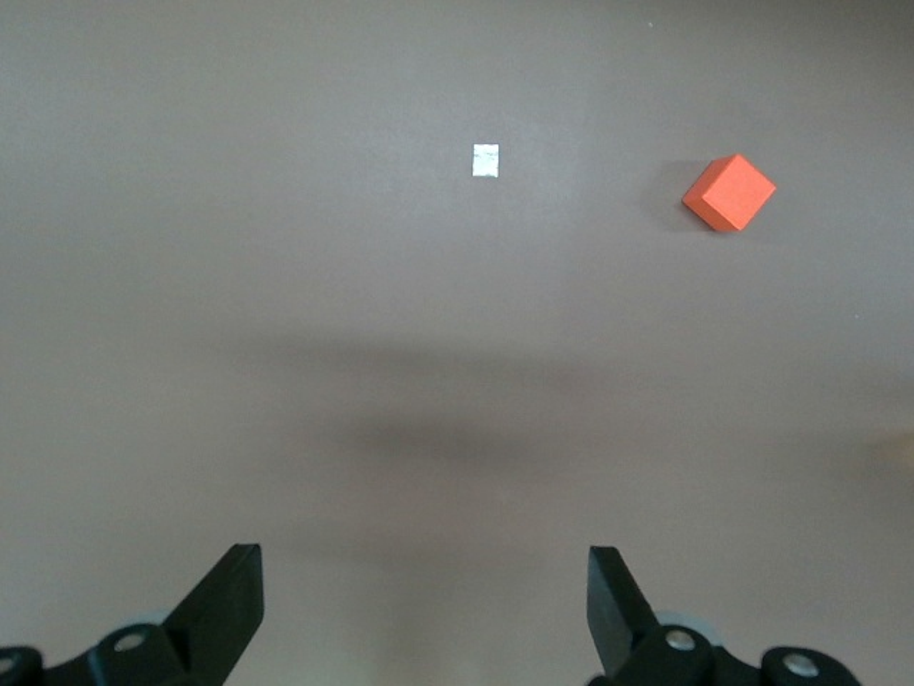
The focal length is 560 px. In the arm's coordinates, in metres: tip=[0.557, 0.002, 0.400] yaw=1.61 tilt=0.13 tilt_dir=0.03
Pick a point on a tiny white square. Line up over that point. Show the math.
Tiny white square: at (483, 150)
Spot straight below the gripper: (451, 323)
Error right in the picture ~ 0.036 m
Error up in the picture ~ 0.167 m
Picture right, in the arm's axes = (cos(yaw), sin(yaw)) = (cos(1.61), sin(1.61)) = (-0.039, 0.999)
Picture up, in the arm's axes = (-sin(yaw), cos(yaw)) = (-0.999, -0.039)
Move = error right * picture right + error up * picture up = 0.036 * (-0.039, 0.999) + 0.167 * (-0.999, -0.039) = (-0.168, 0.029) m
Target = tip + move = (0.557, 0.002) + (-0.168, 0.029) = (0.389, 0.031) m
Length of the move = sqrt((-0.168)**2 + 0.029**2) = 0.170 m
Lined up to begin with (within 0.02 m)? 0.170 >= 0.02, so no
